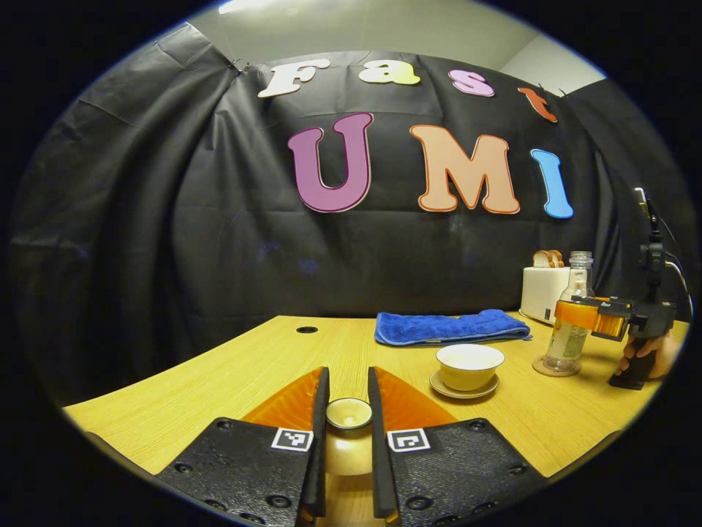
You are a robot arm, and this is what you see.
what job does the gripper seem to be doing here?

picking up or placing a small cup

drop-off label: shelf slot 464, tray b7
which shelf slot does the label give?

slot 464

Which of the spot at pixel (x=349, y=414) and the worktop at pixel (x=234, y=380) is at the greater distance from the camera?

The worktop.

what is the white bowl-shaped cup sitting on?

it's sitting on a small saucer on the table.

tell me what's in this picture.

a black gripper with orange fingers holds a small cup over a wooden table with a white cup on a saucer, a blue towel, a toaster and a clear bottle, while a second gripper is held at the bottle and colourful letters hang on a black curtain behind.

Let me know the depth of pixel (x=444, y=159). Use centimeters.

The camera is 56 centimeters from pixel (x=444, y=159).

